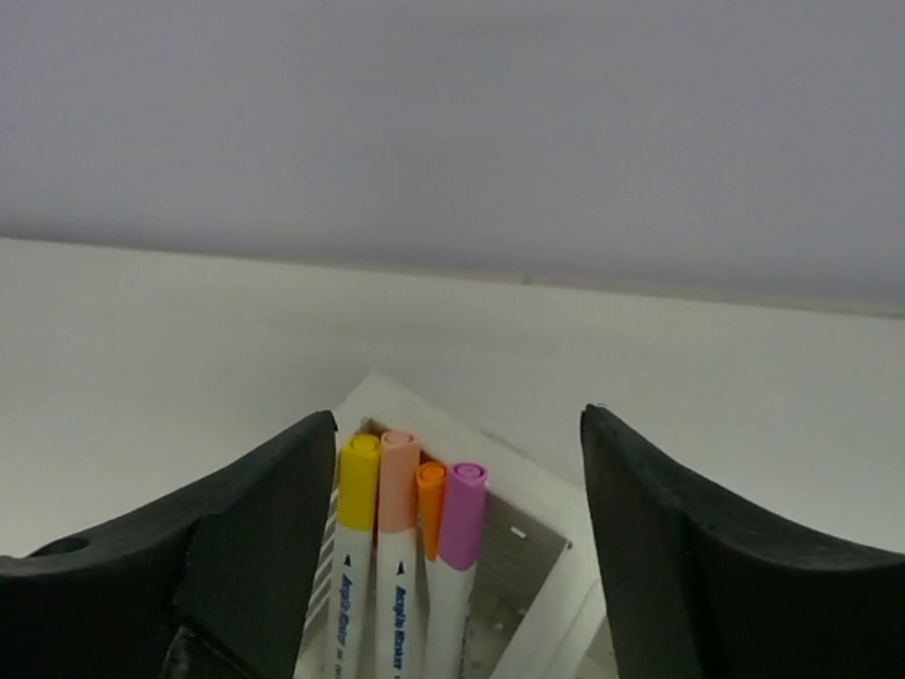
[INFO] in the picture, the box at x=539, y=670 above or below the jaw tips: below
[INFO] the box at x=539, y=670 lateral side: right
